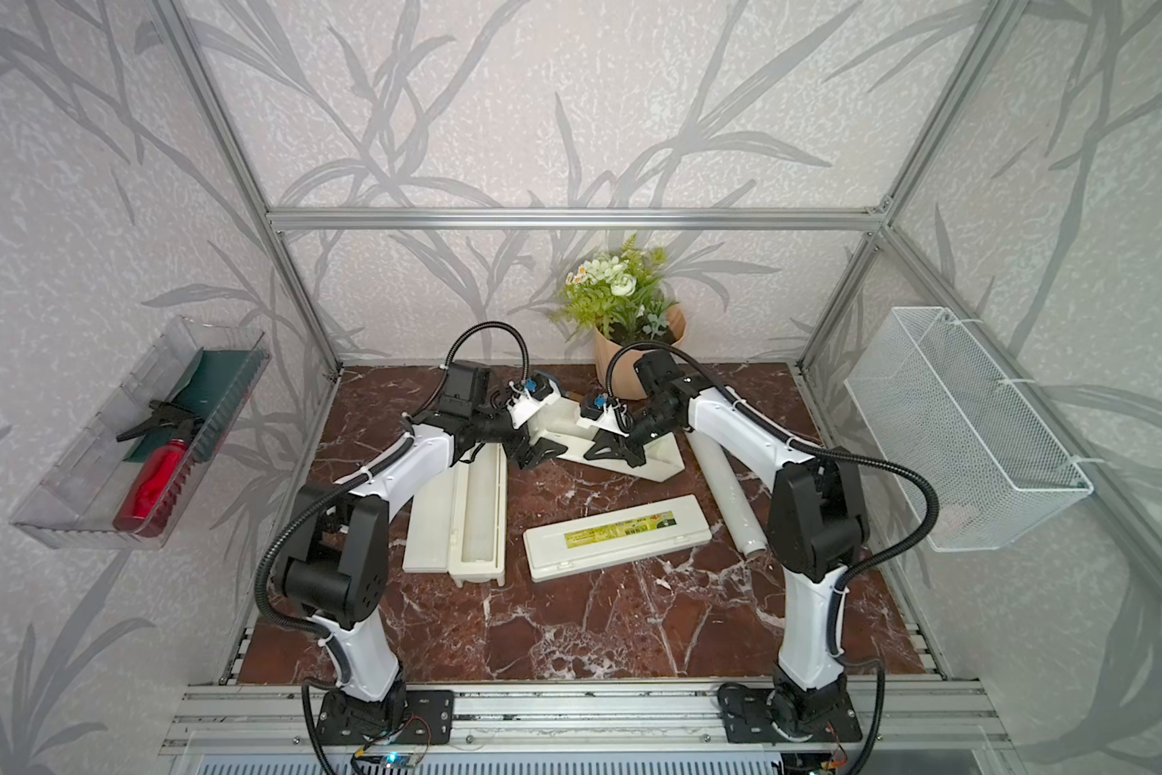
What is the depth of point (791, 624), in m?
0.628
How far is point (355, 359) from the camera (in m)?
1.257
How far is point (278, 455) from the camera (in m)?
1.038
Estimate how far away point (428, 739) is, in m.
0.728
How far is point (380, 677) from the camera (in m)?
0.628
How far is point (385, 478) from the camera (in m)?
0.547
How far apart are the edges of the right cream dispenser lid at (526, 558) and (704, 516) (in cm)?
34.4
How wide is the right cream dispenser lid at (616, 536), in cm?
9.2
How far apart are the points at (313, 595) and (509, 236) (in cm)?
76.1
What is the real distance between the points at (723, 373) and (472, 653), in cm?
83.7
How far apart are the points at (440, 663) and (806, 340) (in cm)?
107.7
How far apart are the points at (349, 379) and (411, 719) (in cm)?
75.7
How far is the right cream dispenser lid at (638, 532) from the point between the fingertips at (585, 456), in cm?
17.5
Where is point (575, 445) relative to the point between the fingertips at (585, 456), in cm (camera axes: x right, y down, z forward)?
-1.9, -2.2, -3.2
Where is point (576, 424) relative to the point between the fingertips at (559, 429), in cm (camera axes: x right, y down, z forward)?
2.7, -1.0, -7.9
